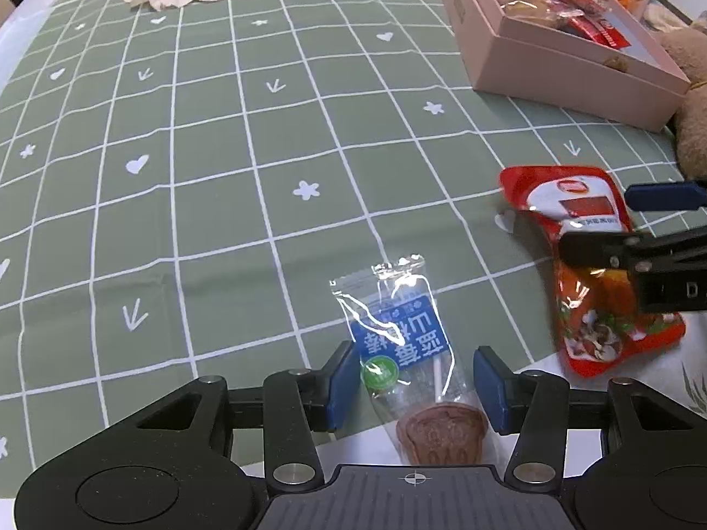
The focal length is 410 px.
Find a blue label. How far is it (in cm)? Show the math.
Position in the image: (407, 333)
Opposite edges: (387, 304), (410, 366)
Apparent size = sqrt((410 - 387)**2 + (366 - 304)**2) = 66 px
Real size ~ 2.8 cm
Depth = focal length * real size / apparent size = 410 * 2.8 / 66 = 17.4 cm
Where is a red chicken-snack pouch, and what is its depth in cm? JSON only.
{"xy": [601, 323], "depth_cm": 18.4}
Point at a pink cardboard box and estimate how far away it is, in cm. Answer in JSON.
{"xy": [634, 85], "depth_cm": 28.3}
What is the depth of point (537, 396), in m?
0.088
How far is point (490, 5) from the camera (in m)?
0.254
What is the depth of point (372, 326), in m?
0.162
